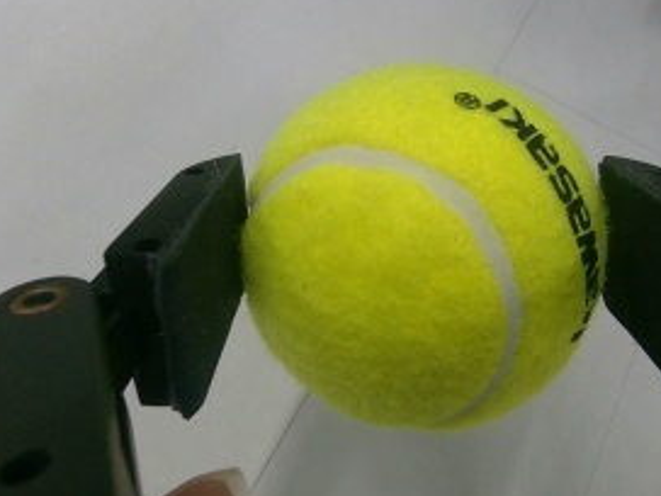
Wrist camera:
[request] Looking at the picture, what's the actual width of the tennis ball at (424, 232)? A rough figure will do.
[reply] Around 7 cm, I'd say.
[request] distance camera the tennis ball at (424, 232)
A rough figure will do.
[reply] 8 cm, roughly.
